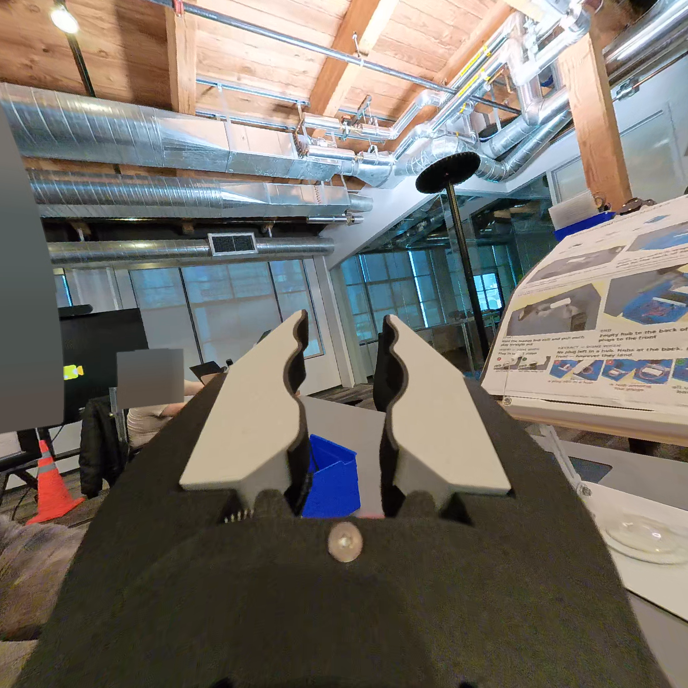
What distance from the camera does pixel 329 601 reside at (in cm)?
4.3

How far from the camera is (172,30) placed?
1.920m

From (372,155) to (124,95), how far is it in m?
2.296

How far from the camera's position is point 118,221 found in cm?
394.8

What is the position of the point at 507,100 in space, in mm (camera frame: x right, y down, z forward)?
(1822, -2718, 3223)

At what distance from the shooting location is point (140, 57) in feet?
7.305

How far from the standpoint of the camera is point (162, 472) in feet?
0.210

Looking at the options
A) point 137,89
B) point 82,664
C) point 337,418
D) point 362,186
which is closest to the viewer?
point 82,664

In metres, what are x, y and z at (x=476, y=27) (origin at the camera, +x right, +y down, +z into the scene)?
(1.190, -2.849, 2.601)

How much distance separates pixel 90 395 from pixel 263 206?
2.787m

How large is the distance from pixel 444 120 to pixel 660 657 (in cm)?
360.9

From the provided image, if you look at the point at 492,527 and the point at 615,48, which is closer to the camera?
the point at 492,527

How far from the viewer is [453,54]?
2821 mm

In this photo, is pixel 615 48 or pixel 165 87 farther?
pixel 165 87

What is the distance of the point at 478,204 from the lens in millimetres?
4119

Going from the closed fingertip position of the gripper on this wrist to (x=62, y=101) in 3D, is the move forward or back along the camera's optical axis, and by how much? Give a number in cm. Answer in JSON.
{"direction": "forward", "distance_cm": 179.6}

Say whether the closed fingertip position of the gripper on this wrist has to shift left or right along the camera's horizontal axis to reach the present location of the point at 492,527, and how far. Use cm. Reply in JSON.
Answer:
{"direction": "right", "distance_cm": 2.8}

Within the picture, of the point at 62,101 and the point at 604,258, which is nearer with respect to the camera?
the point at 604,258

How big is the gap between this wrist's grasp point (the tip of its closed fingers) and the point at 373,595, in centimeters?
12.1

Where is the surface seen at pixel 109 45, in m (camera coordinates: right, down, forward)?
(-1.706, -2.176, 2.103)

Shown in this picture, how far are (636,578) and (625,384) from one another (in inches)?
7.83

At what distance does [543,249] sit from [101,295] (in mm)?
6339

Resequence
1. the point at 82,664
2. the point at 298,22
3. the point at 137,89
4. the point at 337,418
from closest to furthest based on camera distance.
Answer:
the point at 82,664
the point at 337,418
the point at 298,22
the point at 137,89

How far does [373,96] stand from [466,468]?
4.064m

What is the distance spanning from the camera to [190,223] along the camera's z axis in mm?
4276

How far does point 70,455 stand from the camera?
2.758m

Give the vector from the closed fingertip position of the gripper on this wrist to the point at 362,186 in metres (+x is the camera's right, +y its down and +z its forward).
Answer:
(0.285, -2.367, 4.224)
